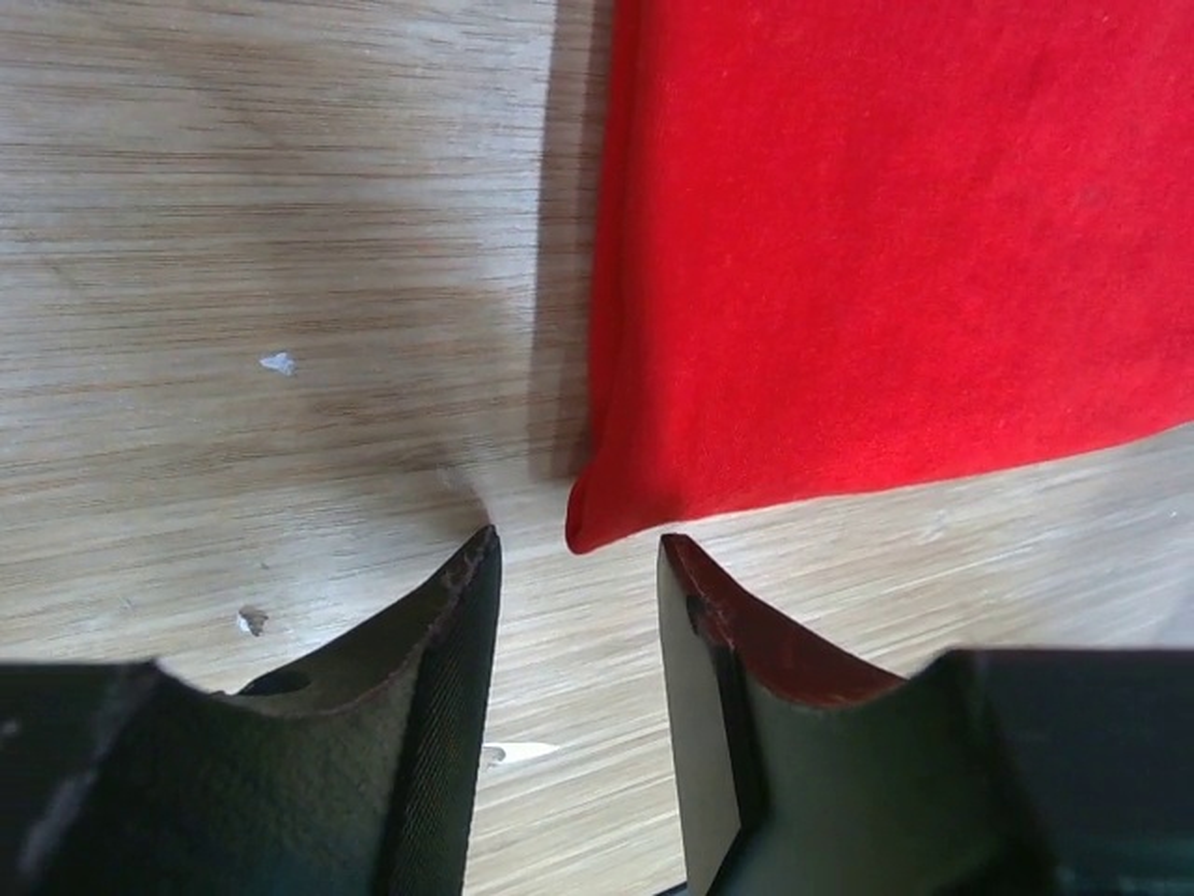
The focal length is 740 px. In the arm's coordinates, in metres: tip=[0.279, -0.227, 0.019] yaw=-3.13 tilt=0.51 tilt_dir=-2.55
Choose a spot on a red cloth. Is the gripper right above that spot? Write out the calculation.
Red cloth: at (898, 224)
Spot straight below the gripper: (582, 541)
Error right in the image ≈ 0.056 m
Error up in the image ≈ 0.060 m
Image right, in the arm's axes = (cos(yaw), sin(yaw)) = (cos(-3.13), sin(-3.13)) = (-1.000, -0.012)
Image up, in the arm's axes = (-sin(yaw), cos(yaw)) = (0.012, -1.000)
Move = error right × image right + error up × image up = 0.056 × (-1.000, -0.012) + 0.060 × (0.012, -1.000) = (-0.055, -0.061) m
Goal = tip + move = (0.279, -0.227) + (-0.055, -0.061) = (0.224, -0.288) m
Length of the move = √((-0.055)² + (-0.061)²) = 0.082 m
Lined up (within 0.02 m)? 0.082 ≥ 0.02, so no
